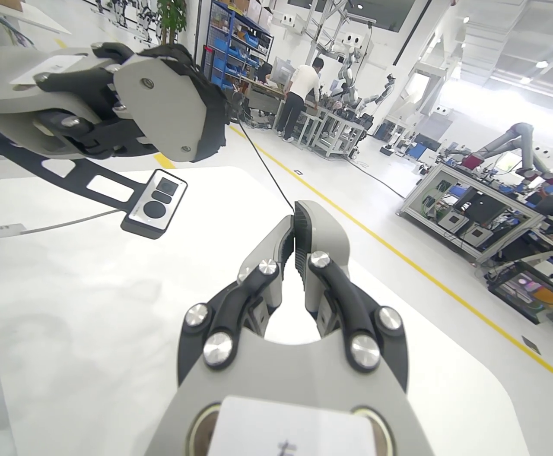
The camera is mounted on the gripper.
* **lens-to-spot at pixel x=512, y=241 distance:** 236 centimetres
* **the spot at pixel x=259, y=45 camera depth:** 431 centimetres
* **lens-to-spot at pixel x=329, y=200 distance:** 258 centimetres
